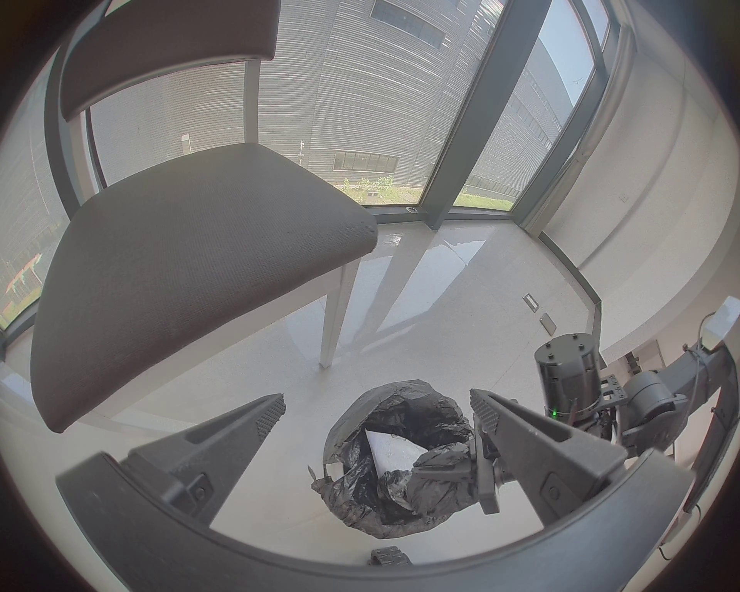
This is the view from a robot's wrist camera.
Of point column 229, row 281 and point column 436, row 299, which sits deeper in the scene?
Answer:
point column 436, row 299
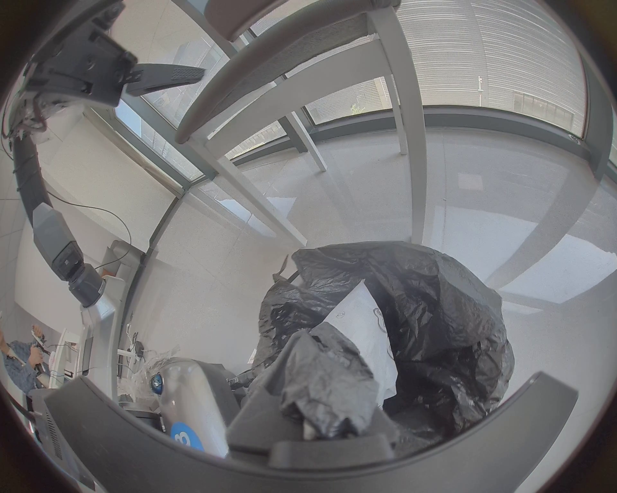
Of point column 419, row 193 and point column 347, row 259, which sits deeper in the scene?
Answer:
point column 419, row 193
